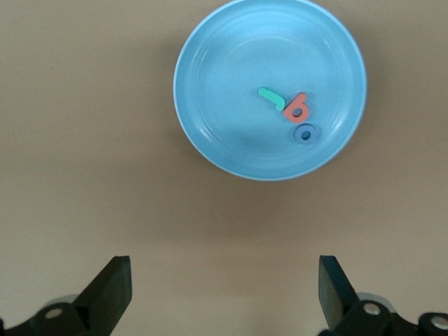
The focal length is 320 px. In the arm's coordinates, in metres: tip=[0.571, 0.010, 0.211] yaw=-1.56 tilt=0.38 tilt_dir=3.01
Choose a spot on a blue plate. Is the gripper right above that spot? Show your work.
Blue plate: pixel (279, 44)
Spot straight below the gripper: (247, 112)
Offset right in the picture: about 0.035 m
Offset up in the picture: about 0.072 m
Picture right, in the arm's axes = (cos(yaw), sin(yaw)) = (cos(-1.56), sin(-1.56)) = (0.011, -1.000)
Picture up, in the arm's axes = (-sin(yaw), cos(yaw)) = (1.000, 0.011)
Move = offset right * picture right + offset up * picture up = 0.035 * (0.011, -1.000) + 0.072 * (1.000, 0.011) = (0.072, -0.034) m
New position = tip + move = (0.571, 0.010) + (0.072, -0.034) = (0.643, -0.024) m
Distance to move = sqrt(0.072^2 + (-0.034)^2) = 0.080 m
Lined up (within 0.02 m)? 0.080 >= 0.02, so no
